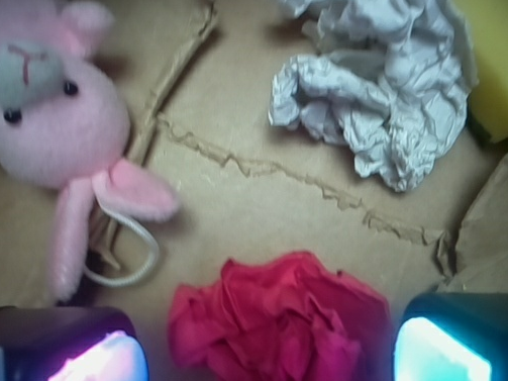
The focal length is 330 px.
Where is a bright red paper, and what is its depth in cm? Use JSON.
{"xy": [293, 337], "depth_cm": 7.4}
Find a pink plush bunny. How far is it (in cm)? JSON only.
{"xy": [51, 115], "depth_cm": 7.9}
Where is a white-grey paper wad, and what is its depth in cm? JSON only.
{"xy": [385, 94], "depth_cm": 9.5}
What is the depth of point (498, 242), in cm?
10.9
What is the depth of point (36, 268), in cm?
10.4
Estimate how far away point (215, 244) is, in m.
0.108
